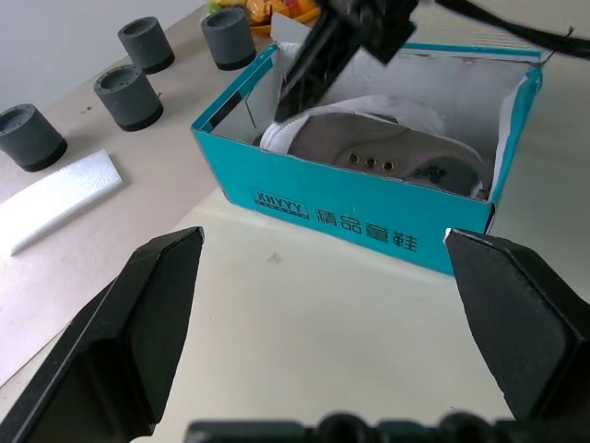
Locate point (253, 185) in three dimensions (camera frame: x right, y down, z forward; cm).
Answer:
(-3.4, -3.1, 30.5)

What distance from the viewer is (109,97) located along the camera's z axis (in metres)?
0.441

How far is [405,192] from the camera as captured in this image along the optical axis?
224 mm

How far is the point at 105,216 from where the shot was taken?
0.392 m

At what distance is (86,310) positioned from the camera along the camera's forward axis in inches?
2.53

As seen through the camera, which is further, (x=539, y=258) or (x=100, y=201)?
(x=100, y=201)

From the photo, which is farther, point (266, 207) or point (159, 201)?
point (159, 201)

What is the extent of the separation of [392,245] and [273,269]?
9.7 centimetres

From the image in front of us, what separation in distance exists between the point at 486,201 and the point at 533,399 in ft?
0.506

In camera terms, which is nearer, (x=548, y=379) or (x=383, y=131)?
(x=548, y=379)

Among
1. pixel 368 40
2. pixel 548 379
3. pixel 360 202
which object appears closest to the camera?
pixel 548 379

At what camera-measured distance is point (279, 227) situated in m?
0.328

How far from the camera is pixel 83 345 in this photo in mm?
58

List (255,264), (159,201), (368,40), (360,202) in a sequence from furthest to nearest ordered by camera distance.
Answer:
(159,201) → (255,264) → (360,202) → (368,40)

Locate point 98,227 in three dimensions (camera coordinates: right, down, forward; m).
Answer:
(-0.209, 0.006, 0.384)

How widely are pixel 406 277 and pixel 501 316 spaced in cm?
20.1

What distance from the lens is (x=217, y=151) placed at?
293 mm

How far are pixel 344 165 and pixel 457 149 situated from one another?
80 millimetres

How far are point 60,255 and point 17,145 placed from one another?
0.165m

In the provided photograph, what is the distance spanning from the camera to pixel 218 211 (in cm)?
35.7

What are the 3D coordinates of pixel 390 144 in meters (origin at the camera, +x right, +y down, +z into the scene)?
(0.070, -0.057, 0.265)

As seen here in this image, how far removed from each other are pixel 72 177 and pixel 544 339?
1.591 ft

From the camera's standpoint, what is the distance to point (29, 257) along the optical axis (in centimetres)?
37.8
